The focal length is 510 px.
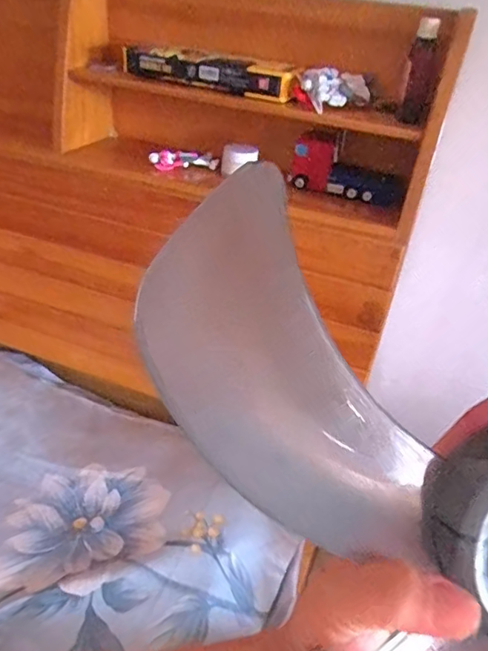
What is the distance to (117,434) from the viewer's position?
802 millimetres

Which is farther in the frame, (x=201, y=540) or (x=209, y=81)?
(x=209, y=81)

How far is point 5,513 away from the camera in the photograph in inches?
26.27

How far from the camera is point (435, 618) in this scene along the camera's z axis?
0.167m

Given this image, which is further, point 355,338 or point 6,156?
point 6,156

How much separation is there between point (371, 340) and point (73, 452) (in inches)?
18.18

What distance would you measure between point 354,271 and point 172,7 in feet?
1.740

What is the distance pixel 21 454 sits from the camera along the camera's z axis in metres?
0.746

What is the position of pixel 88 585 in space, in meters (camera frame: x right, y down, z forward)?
(-0.180, 0.301, 0.588)

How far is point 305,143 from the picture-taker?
2.268ft

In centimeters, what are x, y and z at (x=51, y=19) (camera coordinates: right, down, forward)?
(-35.5, -56.5, 93.7)

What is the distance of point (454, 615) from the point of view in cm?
16.7

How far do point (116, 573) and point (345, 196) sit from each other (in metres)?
0.567

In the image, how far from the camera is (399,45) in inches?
27.72

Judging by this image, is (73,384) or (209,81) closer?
(209,81)

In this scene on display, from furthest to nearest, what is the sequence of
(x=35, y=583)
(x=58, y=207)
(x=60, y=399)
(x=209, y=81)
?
(x=60, y=399), (x=58, y=207), (x=209, y=81), (x=35, y=583)

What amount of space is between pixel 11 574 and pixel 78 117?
0.656 m

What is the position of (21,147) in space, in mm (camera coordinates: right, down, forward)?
(-345, -276, 787)

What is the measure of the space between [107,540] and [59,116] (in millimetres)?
616

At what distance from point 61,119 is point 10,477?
1.744ft

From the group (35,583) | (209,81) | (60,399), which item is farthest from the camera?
(60,399)

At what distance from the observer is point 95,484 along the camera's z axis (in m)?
0.714

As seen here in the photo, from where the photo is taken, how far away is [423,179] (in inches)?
24.14
